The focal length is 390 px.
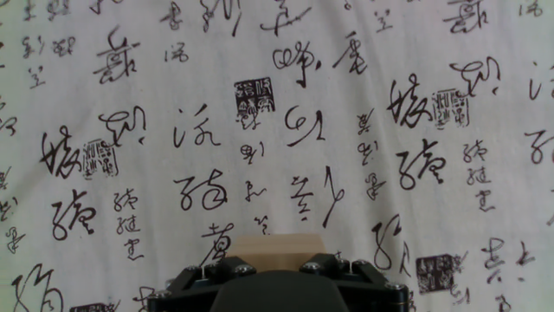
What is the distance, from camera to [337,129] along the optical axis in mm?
320

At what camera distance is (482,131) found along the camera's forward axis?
1.048 feet

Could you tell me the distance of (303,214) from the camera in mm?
322

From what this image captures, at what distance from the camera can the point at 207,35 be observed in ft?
1.05

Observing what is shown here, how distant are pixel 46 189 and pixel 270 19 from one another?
0.23 metres

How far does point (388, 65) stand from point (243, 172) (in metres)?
0.15

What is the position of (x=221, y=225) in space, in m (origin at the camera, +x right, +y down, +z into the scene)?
(-0.049, 0.053, 0.323)

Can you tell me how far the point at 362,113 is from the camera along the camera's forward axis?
0.32m

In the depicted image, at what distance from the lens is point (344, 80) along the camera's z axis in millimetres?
319

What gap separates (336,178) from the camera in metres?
0.32

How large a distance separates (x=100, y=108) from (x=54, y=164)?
0.06 m

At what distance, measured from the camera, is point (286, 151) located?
0.32 meters

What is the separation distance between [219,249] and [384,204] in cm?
14.0

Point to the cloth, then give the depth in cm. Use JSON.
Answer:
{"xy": [277, 113], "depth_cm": 32.1}

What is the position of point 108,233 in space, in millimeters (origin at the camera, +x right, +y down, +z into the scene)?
(-141, 59, 322)
